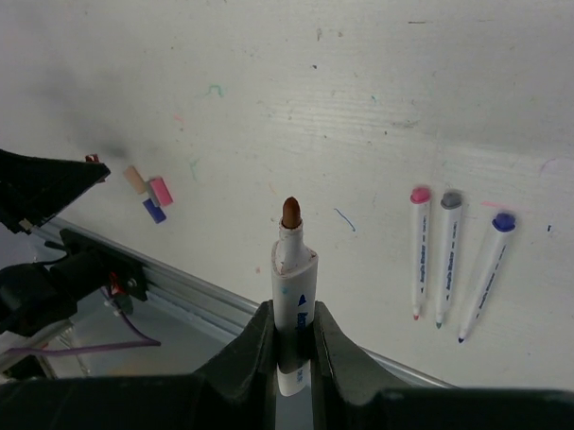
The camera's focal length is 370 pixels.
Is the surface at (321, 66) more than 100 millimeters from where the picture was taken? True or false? True
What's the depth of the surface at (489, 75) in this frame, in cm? The depth is 20 centimeters.
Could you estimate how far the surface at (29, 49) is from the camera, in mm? It's about 446 millimeters away.
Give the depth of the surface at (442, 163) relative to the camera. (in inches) Somewhere near 9 inches.
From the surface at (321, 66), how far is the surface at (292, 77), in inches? That's roughly 1 inch.
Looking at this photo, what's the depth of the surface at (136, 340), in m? It's about 0.66 meters away.
